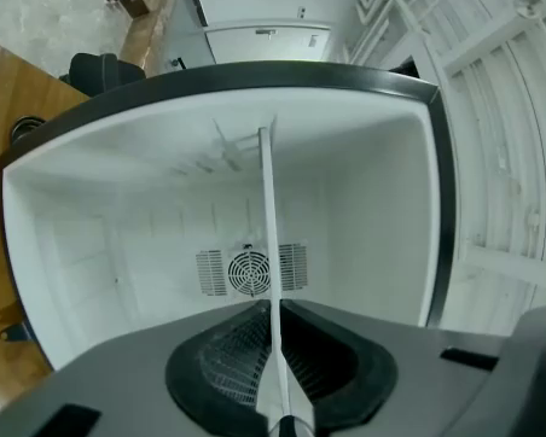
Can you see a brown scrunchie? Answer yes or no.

no

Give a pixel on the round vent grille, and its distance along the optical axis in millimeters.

(249, 269), 302 mm

